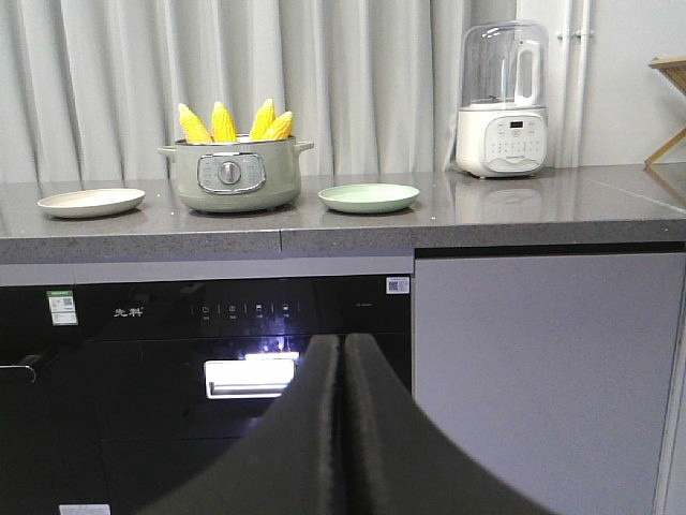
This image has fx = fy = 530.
I need to know: is the surface at <590, 172> nearer the camera than the black appliance panel @ <354, 306> is?

no

How far does the camera sit from the surface at <57, 44>? Answer in a sentence.

The surface at <57, 44> sits 1.44m from the camera.

Looking at this photo, what's the depth of the blender keypad @ <513, 133>? Answer in a sentence.

The blender keypad @ <513, 133> appears at a camera distance of 1.27m.

Tell me the distance between the camera and the small code label @ <397, 285>. Answer in a sentence.

The range from the camera to the small code label @ <397, 285> is 0.94m.

The surface at <475, 111> is how far from the camera? Answer in a sentence.

The camera's distance to the surface at <475, 111> comes out to 1.30m.

Is the surface at <455, 68> nearer the camera than the surface at <46, 329> is?

no

